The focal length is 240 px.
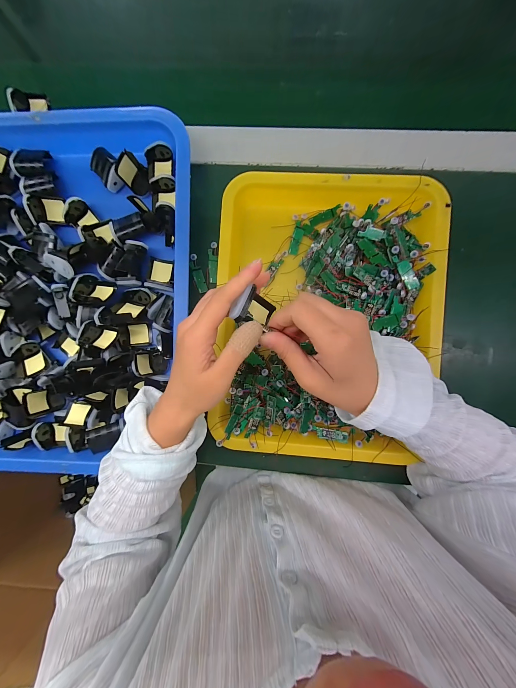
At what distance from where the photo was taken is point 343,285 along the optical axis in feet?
0.935

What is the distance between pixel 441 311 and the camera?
273mm

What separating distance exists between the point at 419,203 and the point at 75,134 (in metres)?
0.436

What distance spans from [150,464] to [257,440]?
0.396ft

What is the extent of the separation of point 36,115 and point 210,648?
1.812ft

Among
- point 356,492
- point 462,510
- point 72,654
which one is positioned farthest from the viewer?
point 356,492

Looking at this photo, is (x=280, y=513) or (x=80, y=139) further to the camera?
(x=80, y=139)

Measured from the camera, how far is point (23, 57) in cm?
60.5

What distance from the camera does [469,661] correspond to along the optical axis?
0.139m

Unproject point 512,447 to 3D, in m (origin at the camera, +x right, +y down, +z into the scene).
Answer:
(0.232, 0.094, 0.221)

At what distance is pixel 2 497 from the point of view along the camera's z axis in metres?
0.729

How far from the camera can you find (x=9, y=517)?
74.6 centimetres

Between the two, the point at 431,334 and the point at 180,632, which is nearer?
the point at 180,632

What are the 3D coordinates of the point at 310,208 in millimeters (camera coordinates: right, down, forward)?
(66, -171, 306)

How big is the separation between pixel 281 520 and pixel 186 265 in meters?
0.291

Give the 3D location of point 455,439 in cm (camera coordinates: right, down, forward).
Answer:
(17.1, 8.3, 20.9)

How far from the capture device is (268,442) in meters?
0.285

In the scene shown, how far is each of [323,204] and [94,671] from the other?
0.458 meters

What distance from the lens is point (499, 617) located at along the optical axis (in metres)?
0.150

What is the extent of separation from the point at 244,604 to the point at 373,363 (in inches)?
8.07

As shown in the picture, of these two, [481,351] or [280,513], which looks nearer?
[280,513]

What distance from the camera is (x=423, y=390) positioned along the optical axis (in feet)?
0.672

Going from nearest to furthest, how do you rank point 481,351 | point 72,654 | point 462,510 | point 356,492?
point 72,654 < point 462,510 < point 356,492 < point 481,351
